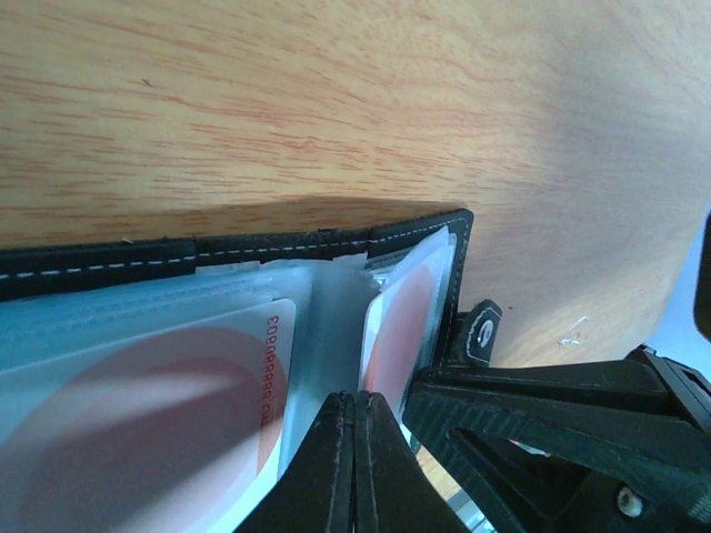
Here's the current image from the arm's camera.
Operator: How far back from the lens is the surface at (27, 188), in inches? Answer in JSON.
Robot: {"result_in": 2.5}
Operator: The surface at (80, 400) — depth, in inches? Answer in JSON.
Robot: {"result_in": 2.6}
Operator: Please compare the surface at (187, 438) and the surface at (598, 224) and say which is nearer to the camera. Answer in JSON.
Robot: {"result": "surface at (187, 438)"}
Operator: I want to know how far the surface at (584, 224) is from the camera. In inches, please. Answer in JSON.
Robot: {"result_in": 9.4}
